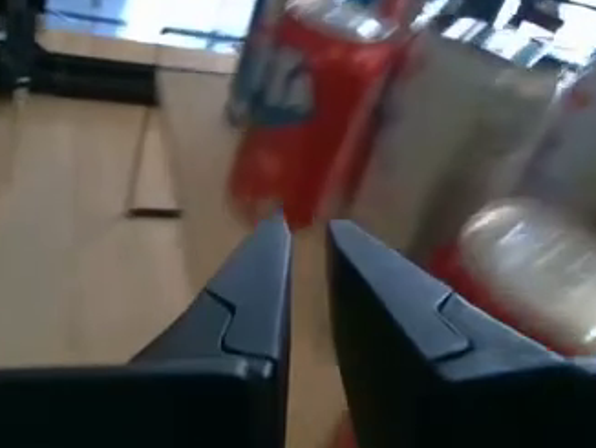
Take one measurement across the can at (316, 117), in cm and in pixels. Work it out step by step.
Real size ≈ 5.6 cm
Edge pixels: (260, 94), (358, 135)
Size in pixels = √((358 - 260)² + (135 - 94)²) = 106 px
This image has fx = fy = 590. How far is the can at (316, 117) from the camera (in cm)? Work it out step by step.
Distance from the camera = focal length × real size / size in pixels = 590 × 5.6 / 106 = 31.2 cm
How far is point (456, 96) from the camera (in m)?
0.209
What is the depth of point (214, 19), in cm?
331.9
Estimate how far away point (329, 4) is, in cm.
31.8
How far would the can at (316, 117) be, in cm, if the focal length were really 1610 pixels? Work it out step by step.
Distance from the camera = focal length × real size / size in pixels = 1610 × 5.6 / 106 = 85.1 cm
